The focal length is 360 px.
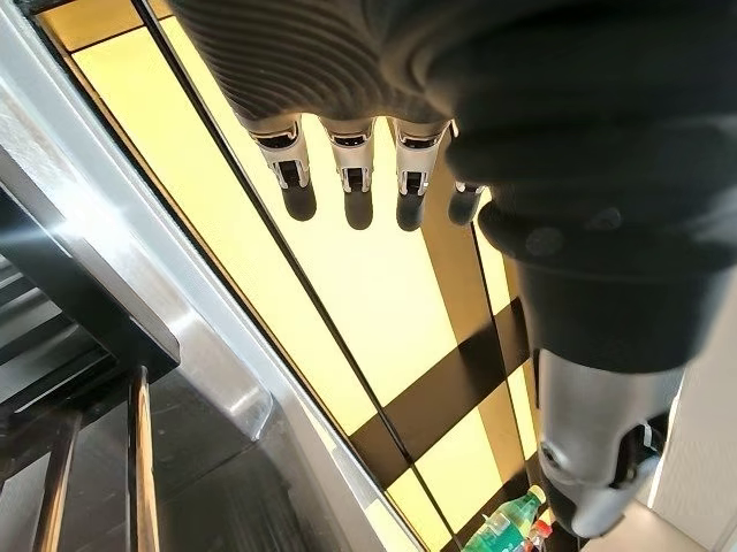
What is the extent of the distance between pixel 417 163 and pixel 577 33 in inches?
3.92

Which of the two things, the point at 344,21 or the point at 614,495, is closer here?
the point at 344,21

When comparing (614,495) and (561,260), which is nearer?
(561,260)

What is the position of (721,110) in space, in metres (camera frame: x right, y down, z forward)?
(0.031, -0.017, 0.031)

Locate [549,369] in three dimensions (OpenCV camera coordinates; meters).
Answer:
(0.031, 0.013, 0.063)

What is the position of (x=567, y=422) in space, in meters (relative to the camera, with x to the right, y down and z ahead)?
(0.036, 0.024, 0.067)

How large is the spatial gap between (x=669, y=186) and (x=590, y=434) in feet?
0.150

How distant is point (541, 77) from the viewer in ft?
0.132

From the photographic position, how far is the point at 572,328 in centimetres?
5.6

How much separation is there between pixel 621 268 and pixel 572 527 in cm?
7.1

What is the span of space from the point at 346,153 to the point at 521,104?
3.66 inches

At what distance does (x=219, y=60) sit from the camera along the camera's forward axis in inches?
2.40

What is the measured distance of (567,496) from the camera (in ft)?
0.262

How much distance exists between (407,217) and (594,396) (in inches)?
5.07

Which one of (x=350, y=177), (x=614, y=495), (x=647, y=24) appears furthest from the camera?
(x=350, y=177)

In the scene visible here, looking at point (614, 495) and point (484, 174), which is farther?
point (614, 495)

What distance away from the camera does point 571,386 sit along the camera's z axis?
0.061m

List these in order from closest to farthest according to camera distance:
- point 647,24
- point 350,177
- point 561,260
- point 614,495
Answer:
point 647,24 → point 561,260 → point 614,495 → point 350,177

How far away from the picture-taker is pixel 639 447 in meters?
0.066

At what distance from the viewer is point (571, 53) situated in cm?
3.7

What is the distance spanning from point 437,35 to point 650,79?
0.94 inches

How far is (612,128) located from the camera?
0.133 ft

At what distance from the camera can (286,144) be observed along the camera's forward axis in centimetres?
11.5
